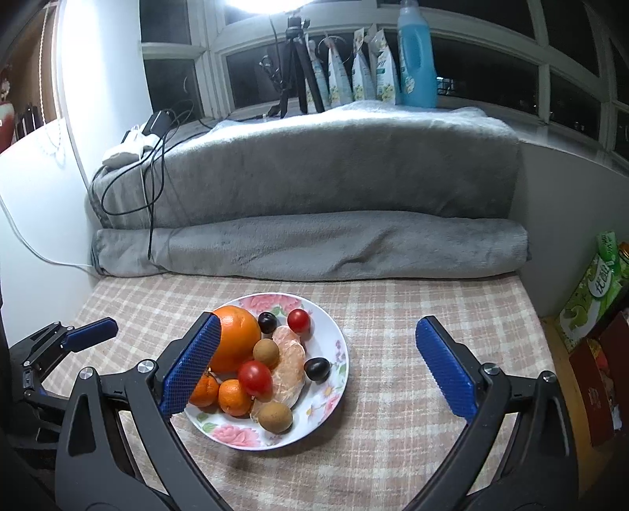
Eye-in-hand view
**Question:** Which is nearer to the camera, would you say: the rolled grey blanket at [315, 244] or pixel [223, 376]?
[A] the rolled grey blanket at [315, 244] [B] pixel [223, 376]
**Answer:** [B] pixel [223, 376]

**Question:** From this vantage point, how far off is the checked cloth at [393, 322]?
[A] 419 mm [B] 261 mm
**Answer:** [B] 261 mm

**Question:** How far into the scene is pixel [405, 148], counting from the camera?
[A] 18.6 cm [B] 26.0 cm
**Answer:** [B] 26.0 cm

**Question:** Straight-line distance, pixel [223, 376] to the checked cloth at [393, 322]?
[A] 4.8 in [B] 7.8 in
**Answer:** [B] 7.8 in

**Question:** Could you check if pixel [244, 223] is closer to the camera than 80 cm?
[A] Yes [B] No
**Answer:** [A] Yes

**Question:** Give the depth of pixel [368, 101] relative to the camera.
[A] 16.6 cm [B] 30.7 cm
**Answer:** [B] 30.7 cm

